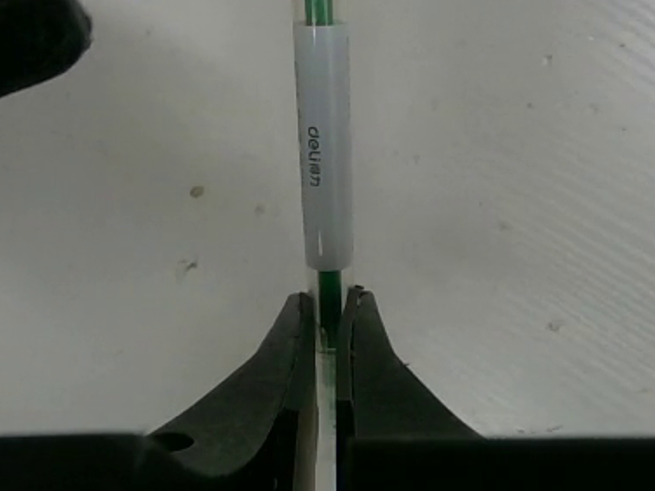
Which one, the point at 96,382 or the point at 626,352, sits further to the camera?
the point at 96,382

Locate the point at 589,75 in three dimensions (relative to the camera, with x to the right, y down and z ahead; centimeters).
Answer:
(7.8, -5.0, 19.8)

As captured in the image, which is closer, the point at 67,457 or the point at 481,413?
the point at 67,457

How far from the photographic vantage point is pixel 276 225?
0.24m

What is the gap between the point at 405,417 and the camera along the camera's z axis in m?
0.08

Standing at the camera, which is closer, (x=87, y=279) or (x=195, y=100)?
(x=195, y=100)

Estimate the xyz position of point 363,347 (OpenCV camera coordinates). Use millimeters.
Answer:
(6, 16, 109)

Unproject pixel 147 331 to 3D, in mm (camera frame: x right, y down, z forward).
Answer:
(-66, 32, 259)

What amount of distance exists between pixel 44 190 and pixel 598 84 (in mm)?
201

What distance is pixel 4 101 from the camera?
267mm

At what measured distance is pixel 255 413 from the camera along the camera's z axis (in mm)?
85

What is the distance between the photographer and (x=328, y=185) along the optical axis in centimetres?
13.0

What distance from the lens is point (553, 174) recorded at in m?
0.20

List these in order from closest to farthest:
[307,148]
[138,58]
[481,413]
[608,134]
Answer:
[307,148] < [608,134] < [481,413] < [138,58]

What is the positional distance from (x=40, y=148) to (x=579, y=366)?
207mm

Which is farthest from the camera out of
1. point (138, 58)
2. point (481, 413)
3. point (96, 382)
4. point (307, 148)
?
point (96, 382)

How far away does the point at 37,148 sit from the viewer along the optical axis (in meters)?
0.27

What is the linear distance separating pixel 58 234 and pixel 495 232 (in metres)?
0.16

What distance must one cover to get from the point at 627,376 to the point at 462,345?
5.1cm

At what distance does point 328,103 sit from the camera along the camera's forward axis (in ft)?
0.41

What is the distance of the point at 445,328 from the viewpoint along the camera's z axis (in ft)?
0.73

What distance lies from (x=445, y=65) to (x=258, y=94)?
6.4 centimetres

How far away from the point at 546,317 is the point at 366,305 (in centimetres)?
9.6
